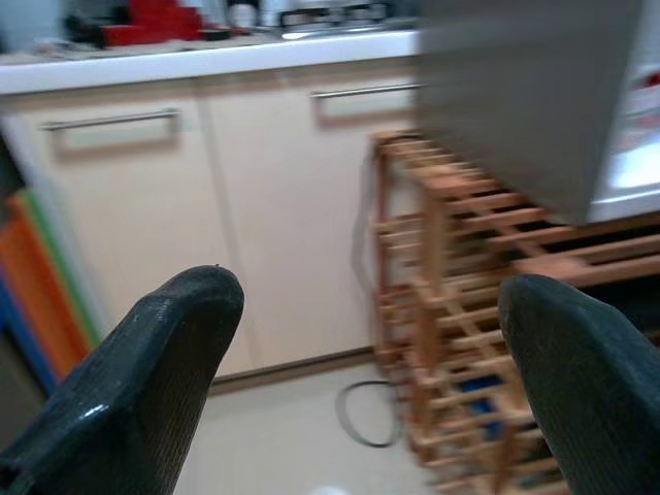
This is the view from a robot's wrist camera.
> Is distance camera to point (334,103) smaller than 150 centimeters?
yes
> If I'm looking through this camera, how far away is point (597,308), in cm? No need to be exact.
7 centimeters from the camera.
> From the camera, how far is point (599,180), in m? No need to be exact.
Close to 0.41 meters.
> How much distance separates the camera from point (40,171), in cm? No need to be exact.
About 69 centimeters from the camera.
